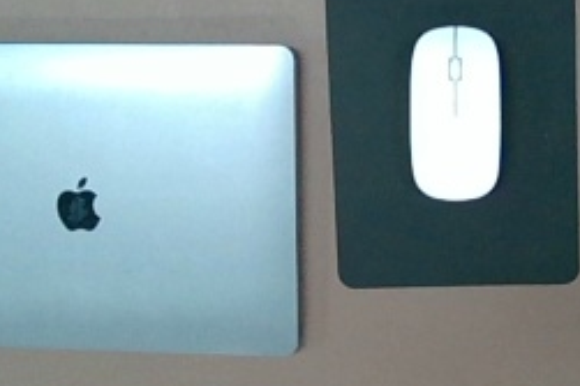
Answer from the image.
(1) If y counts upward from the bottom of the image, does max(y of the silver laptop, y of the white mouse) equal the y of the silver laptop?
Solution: no
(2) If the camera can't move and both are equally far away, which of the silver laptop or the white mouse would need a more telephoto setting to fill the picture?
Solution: the white mouse
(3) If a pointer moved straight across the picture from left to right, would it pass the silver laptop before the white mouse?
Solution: yes
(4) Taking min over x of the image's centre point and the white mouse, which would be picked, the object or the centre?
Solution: the centre
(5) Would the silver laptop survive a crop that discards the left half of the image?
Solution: no
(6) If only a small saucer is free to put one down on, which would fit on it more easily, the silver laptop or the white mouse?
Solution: the white mouse
